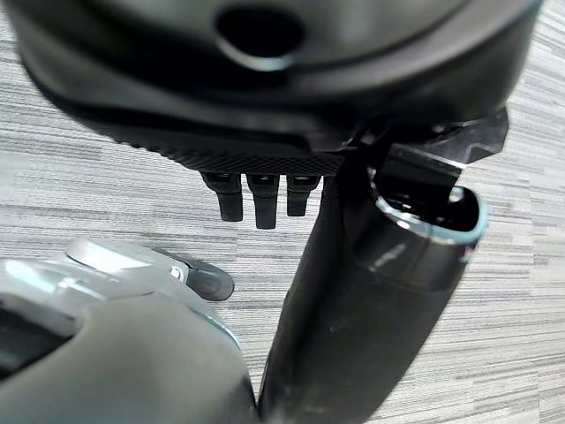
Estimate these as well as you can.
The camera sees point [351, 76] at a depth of 50 millimetres.
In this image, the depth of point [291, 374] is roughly 93 millimetres.
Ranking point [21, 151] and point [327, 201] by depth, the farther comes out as point [21, 151].
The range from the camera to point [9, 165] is 447 millimetres.
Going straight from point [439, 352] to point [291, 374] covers 771 millimetres.
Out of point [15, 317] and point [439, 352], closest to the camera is point [15, 317].
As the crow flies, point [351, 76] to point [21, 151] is 632 millimetres.
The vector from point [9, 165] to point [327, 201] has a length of 623 millimetres.
